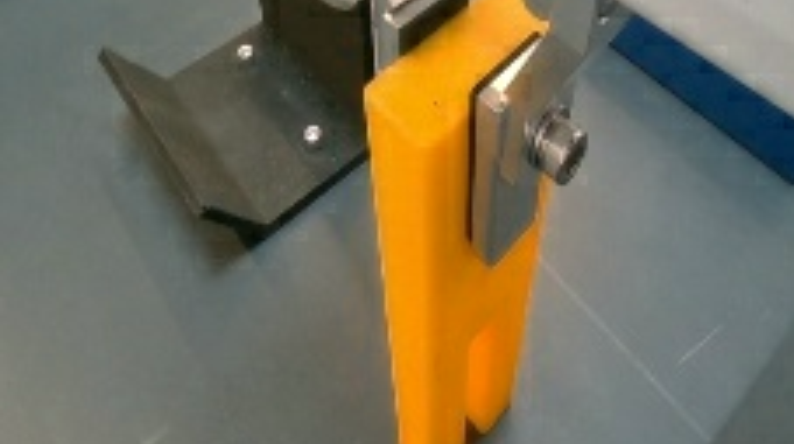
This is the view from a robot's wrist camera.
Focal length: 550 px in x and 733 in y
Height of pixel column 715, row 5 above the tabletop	188 millimeters
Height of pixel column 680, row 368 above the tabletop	0 millimeters
